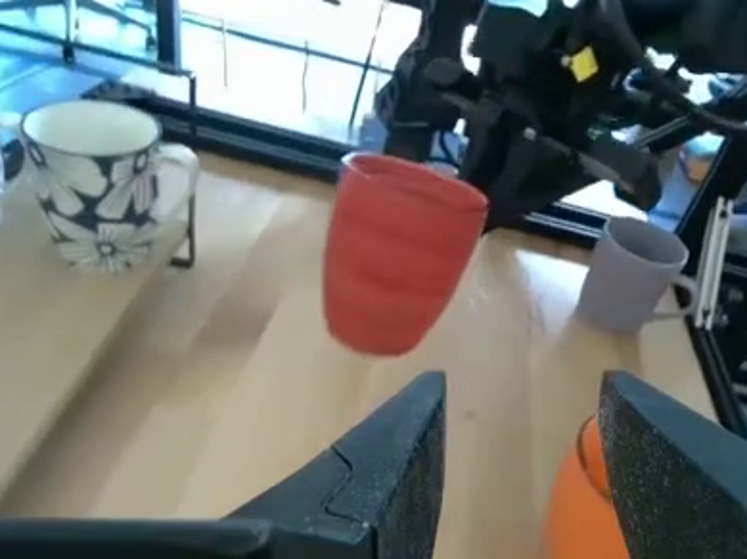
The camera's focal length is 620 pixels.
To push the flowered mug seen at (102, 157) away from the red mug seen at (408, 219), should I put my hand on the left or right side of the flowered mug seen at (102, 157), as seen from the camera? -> right
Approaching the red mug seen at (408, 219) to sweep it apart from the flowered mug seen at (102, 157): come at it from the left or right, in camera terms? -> left
